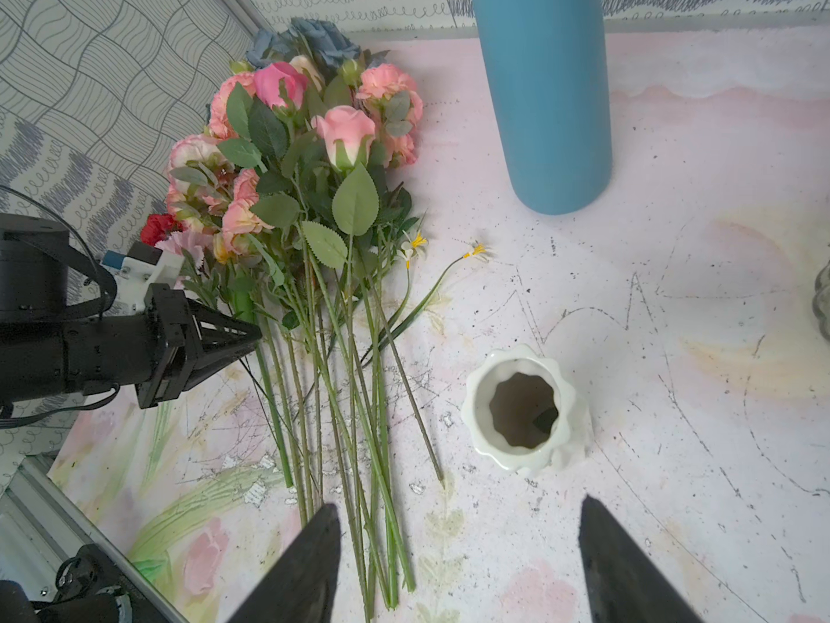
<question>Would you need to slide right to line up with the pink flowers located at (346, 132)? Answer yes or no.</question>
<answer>no</answer>
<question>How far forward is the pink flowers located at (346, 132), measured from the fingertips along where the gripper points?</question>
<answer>34.7 cm</answer>
